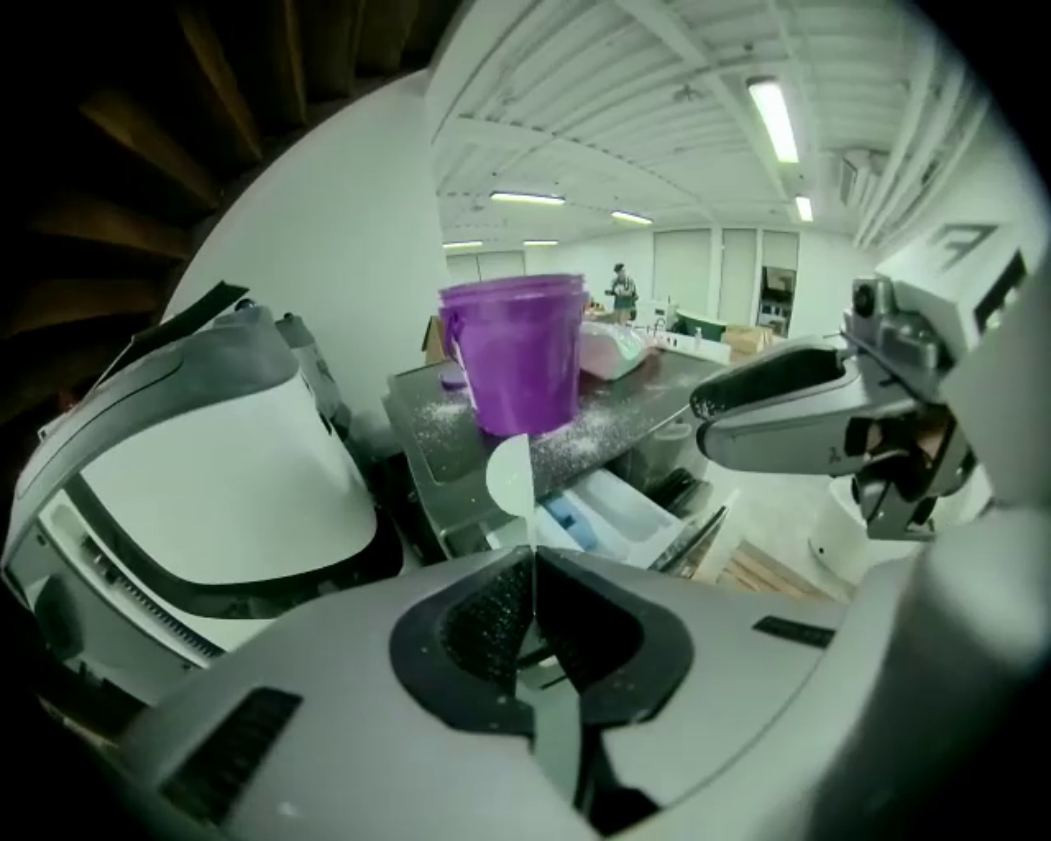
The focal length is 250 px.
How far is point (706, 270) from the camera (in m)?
3.86
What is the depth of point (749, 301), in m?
3.51
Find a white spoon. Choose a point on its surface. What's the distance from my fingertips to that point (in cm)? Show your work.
Where the fingertips would meet: at (545, 538), depth ≈ 11.0 cm
White spoon: at (509, 478), depth ≈ 13.4 cm
Ahead = object depth - fingertip depth = 13.4 - 11.0 = 2.4 cm
Right of the fingertips ≈ -1.8 cm
Down from the fingertips ≈ -2.3 cm
Straight-line distance = sqrt(ahead^2 + right^2 + down^2) = sqrt(2.4^2 + (-1.8)^2 + (-2.3)^2) = 3.8 cm
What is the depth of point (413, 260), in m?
1.27
